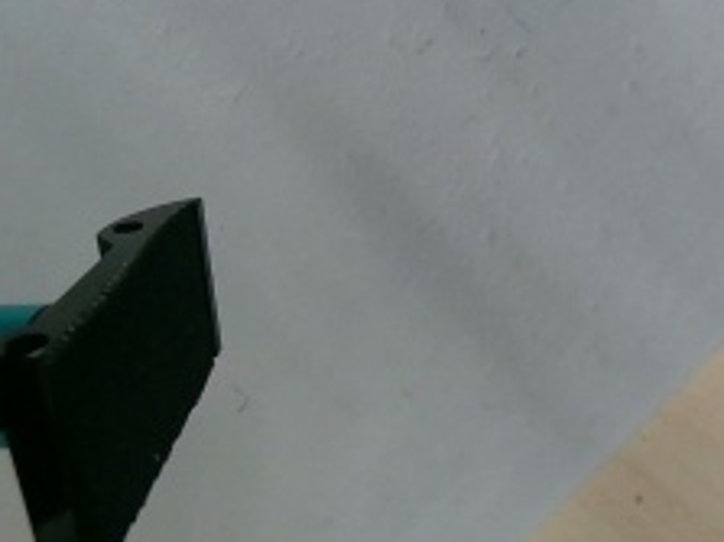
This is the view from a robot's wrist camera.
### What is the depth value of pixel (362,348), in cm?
22.8

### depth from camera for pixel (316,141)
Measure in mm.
220

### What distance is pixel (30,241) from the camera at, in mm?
225

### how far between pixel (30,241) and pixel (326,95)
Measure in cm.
10.1

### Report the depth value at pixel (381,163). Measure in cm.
22.1

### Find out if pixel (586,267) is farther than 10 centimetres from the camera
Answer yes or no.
yes

